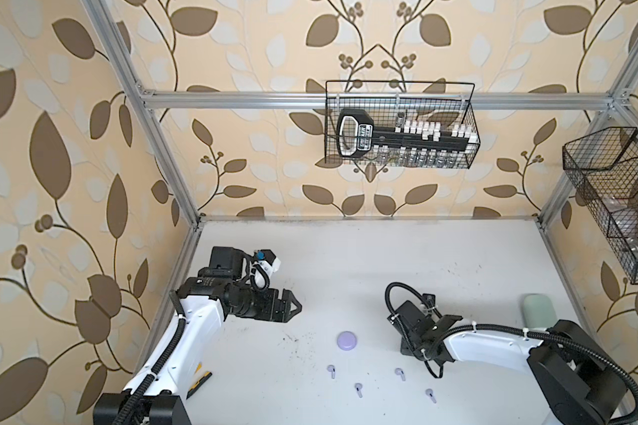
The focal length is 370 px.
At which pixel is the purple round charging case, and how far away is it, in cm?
(346, 340), 94.1 cm
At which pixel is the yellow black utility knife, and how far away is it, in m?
(209, 374), 0.892 m
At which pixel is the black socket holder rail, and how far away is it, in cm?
(358, 135), 84.9 cm
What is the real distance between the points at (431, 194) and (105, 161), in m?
0.898
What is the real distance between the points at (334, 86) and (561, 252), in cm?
87.9
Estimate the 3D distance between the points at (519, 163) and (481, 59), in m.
0.350
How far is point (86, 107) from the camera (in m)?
0.791
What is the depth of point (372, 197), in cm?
120.0
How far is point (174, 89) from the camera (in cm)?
93.3
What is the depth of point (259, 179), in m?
1.149
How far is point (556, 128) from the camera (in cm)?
100.7
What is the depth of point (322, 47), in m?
0.855
